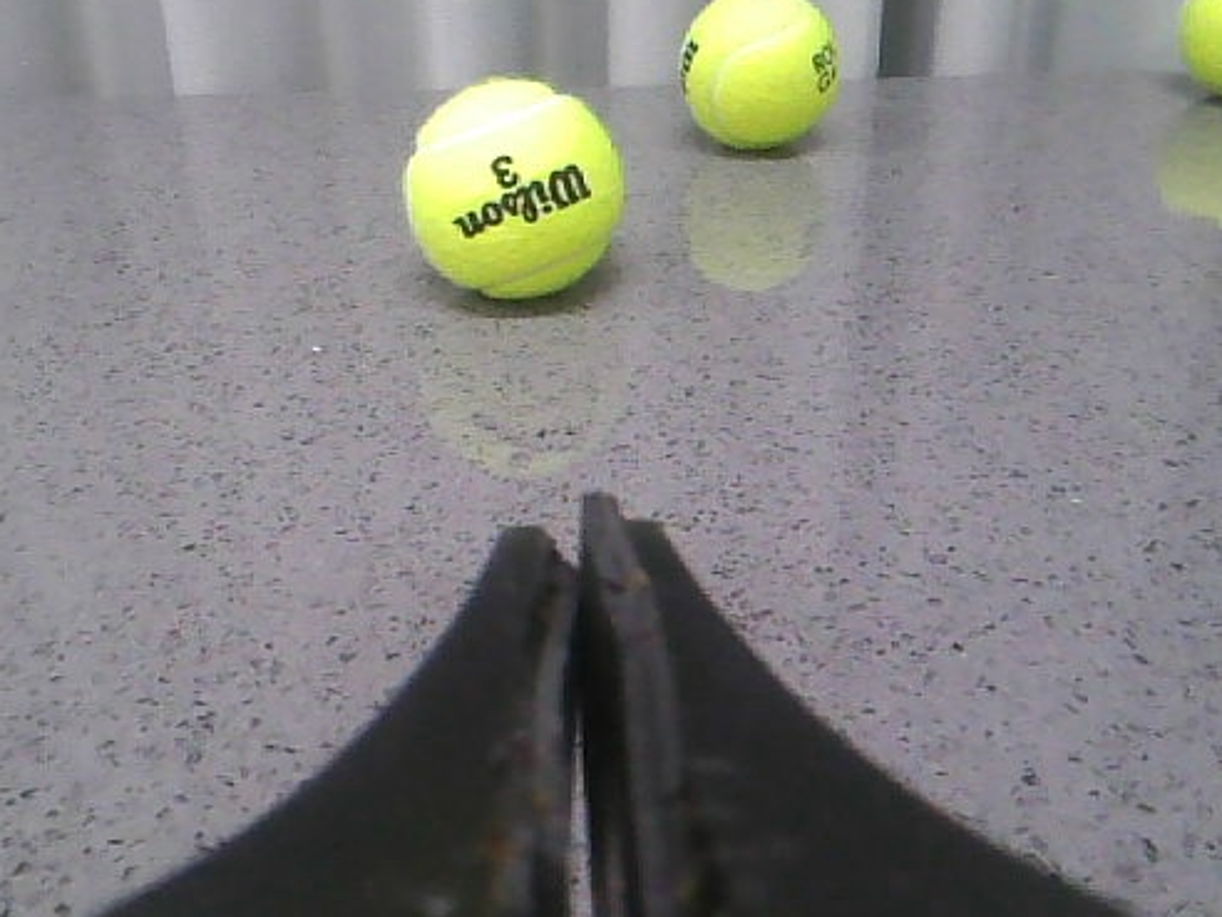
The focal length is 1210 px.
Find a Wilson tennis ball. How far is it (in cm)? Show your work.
Position in the image: (761, 45)
Endpoints: (681, 67), (835, 67)
Apparent span = 835 - 681 = 154 px
True span: about 6.5 cm
Depth = focal length * true span / apparent span = 1210 * 6.5 / 154 = 51.1 cm
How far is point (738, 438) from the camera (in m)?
0.31
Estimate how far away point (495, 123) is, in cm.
36.8
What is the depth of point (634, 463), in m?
0.30
